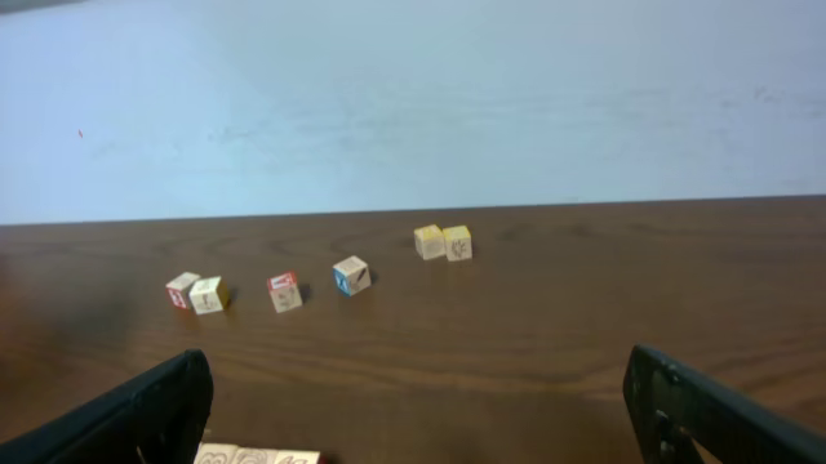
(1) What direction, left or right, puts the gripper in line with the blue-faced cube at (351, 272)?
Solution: left
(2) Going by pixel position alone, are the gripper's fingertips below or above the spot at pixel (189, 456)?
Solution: above
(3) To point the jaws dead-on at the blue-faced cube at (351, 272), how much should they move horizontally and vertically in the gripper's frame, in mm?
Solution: 65 to the left, 161 down
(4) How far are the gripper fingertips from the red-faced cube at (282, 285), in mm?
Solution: 386
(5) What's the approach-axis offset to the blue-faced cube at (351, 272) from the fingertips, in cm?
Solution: 32.5
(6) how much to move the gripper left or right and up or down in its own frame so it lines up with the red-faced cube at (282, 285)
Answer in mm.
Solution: 140 to the left, 172 down
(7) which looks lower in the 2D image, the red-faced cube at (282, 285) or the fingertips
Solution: the fingertips
